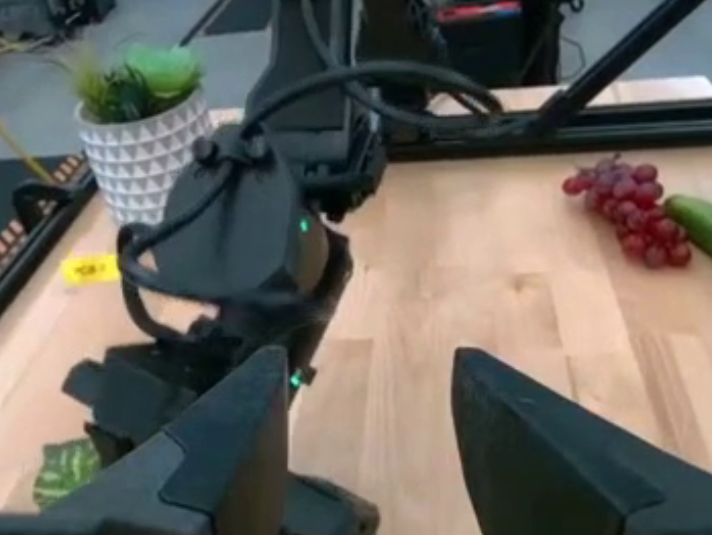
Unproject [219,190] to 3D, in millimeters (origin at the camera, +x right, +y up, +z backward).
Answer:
(-57, 32, -272)

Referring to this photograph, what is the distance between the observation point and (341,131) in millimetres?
328

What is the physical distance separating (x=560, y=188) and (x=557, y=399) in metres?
0.616

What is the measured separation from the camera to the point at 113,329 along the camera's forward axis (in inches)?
22.07

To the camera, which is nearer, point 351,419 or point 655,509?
point 655,509

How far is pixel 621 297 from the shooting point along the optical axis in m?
0.533

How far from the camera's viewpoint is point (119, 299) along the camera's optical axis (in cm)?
59.5

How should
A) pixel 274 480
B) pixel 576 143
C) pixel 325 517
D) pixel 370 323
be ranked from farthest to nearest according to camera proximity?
pixel 576 143 > pixel 370 323 > pixel 325 517 > pixel 274 480

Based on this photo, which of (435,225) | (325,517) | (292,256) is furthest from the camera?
(435,225)

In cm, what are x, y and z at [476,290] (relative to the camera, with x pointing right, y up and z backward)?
(9.8, -1.9, -55.8)

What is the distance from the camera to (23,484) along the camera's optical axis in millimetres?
437

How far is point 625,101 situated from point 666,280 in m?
0.340

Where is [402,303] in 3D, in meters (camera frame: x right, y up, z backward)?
(0.037, -0.030, -0.552)

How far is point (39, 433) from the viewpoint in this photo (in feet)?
1.552

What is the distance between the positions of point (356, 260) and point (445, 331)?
12.4 cm

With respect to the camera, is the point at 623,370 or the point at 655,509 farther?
the point at 623,370

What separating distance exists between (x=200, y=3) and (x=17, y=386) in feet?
15.098

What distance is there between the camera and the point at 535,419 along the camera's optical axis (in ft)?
0.260

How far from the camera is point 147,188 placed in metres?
0.641

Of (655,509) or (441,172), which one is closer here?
(655,509)

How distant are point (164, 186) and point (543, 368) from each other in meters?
0.393

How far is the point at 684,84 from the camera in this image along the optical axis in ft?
2.714

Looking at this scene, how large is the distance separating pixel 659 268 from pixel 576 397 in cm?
16.3
